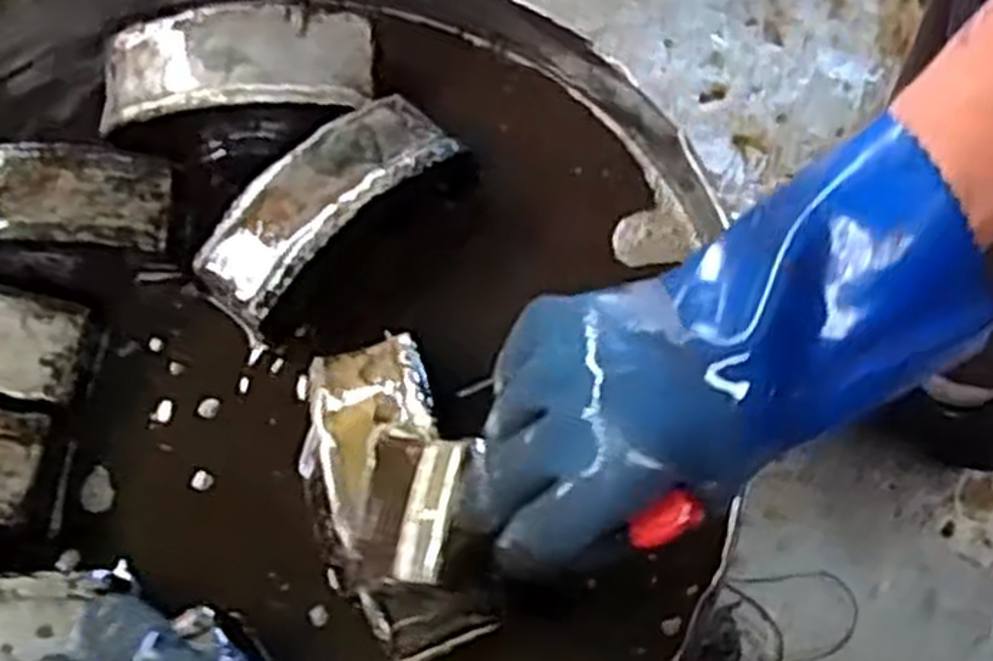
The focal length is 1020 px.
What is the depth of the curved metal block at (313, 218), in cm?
57.2
